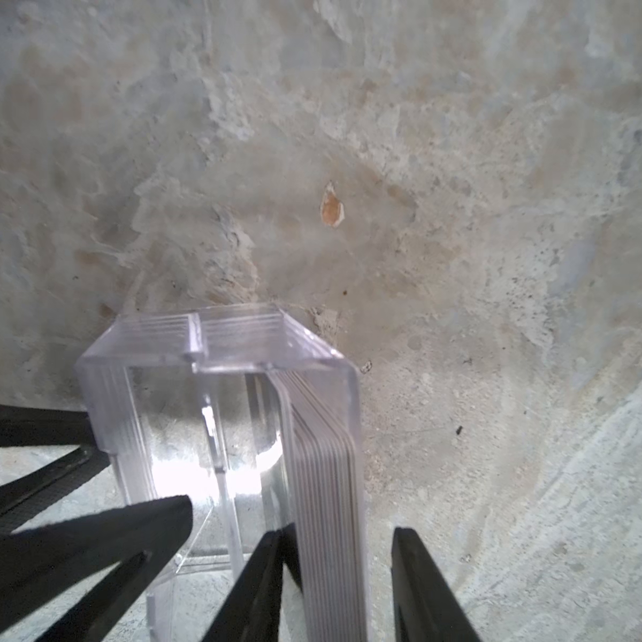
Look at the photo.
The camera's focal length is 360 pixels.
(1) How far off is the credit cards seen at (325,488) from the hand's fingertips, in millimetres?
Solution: approx. 36 mm
